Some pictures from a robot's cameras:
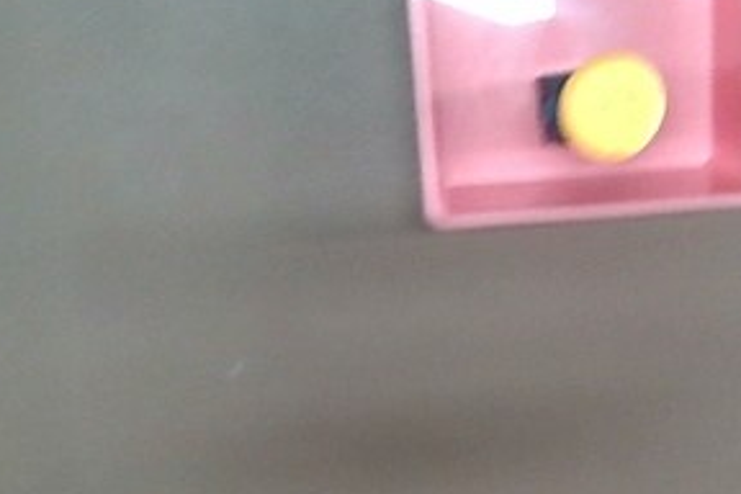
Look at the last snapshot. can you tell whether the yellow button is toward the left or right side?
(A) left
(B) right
B
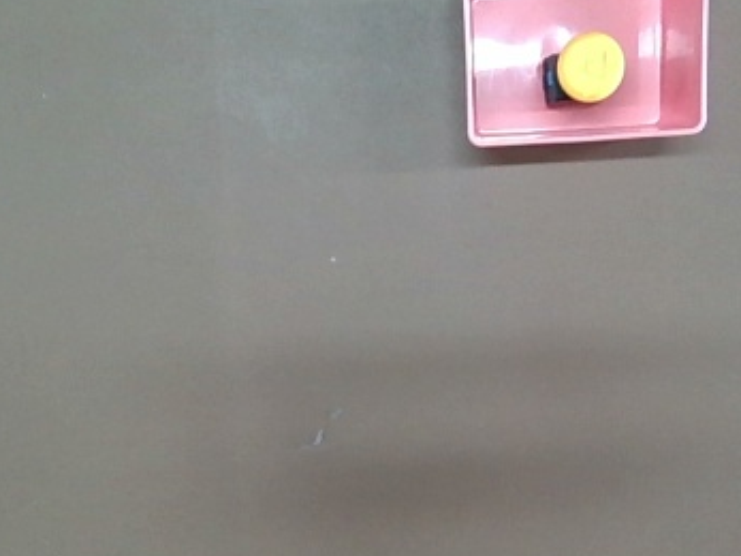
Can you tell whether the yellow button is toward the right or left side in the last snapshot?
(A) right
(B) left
A
